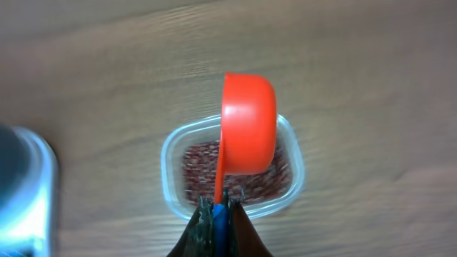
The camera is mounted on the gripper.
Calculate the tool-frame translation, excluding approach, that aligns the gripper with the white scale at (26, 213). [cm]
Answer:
Left 27.2 cm, down 16.3 cm.
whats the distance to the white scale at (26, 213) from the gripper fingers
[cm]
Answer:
35.5 cm.
